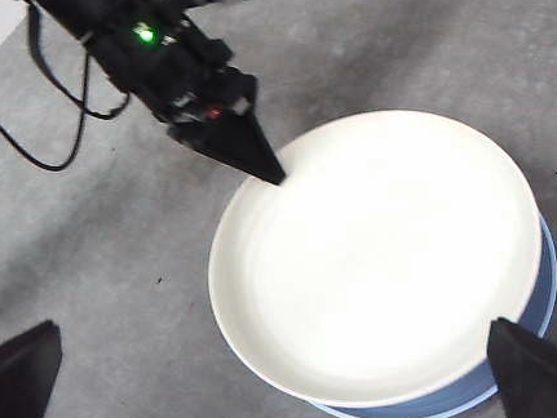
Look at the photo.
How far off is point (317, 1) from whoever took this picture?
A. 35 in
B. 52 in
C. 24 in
C
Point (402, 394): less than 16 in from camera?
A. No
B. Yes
B
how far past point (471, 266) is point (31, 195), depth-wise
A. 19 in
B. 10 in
B
